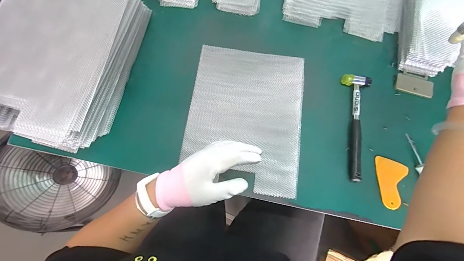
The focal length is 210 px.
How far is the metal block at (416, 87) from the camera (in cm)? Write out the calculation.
Edge pixels: (395, 79), (433, 89)
Physical span ≈ 9.3 cm
Apparent span = sqrt((433 - 395)^2 + (89 - 79)^2) = 39 px
Depth = focal length * physical span / apparent span = 210 * 9.3 / 39 = 50.1 cm
